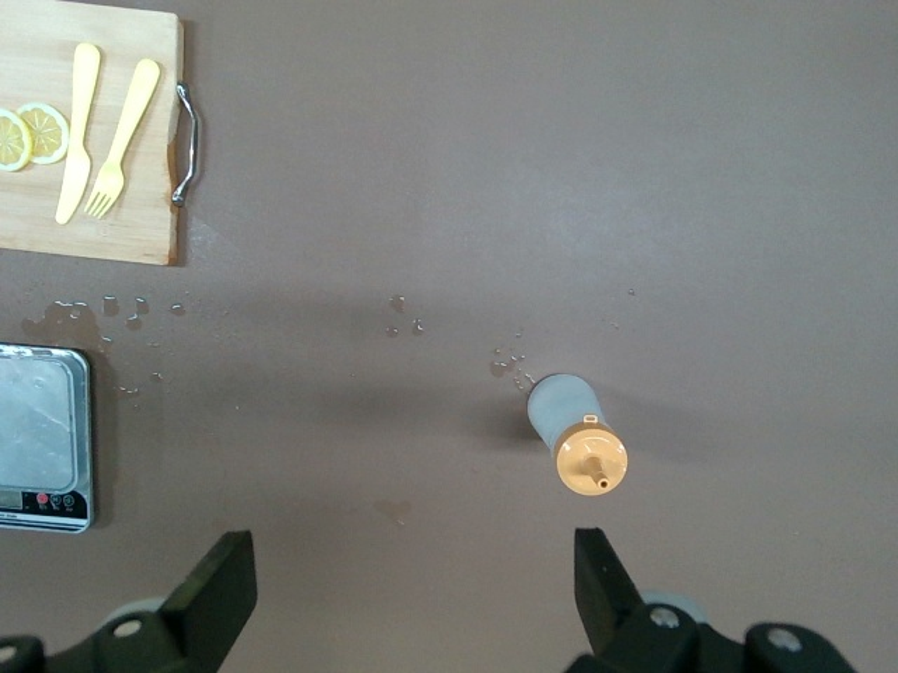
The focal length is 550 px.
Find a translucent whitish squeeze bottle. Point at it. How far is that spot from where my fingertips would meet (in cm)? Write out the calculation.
Where the fingertips would meet: pixel (416, 536), depth ≈ 16.4 cm
Translucent whitish squeeze bottle: pixel (587, 449), depth ≈ 40.3 cm
Forward = object depth - fingertip depth = 40.3 - 16.4 = 23.9 cm
Right of the fingertips ≈ 11.1 cm
Down from the fingertips ≈ 2.3 cm
Straight-line distance = √(forward² + right² + down²) = √(23.9² + 11.1² + 2.3²) = 26.5 cm
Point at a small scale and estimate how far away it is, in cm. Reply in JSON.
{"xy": [45, 382], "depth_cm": 55.3}
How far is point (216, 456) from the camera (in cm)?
59.2
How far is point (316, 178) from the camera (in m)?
0.543
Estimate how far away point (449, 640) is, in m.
0.609
